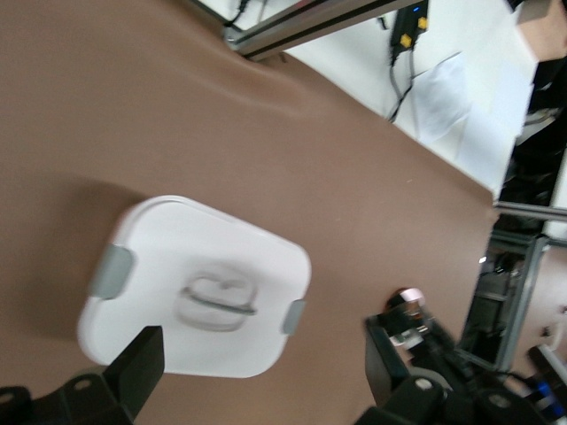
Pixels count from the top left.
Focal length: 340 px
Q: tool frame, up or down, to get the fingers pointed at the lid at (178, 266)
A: down
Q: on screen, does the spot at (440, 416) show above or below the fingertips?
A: below
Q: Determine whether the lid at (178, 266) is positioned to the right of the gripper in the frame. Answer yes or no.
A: no
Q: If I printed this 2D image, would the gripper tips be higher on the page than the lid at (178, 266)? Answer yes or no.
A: no
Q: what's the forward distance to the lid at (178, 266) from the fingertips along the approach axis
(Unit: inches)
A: 11.8 in
